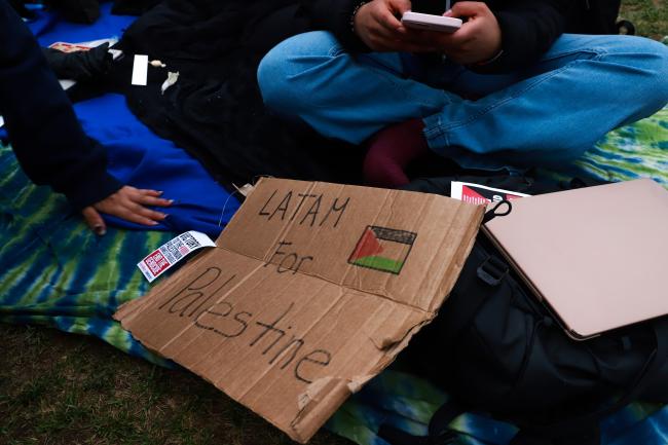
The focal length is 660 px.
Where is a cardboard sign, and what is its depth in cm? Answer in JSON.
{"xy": [308, 293], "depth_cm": 94.8}
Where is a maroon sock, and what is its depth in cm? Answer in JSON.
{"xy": [394, 153], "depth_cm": 130.2}
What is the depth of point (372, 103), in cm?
134.0
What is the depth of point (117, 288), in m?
1.197
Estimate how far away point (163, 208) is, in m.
1.303
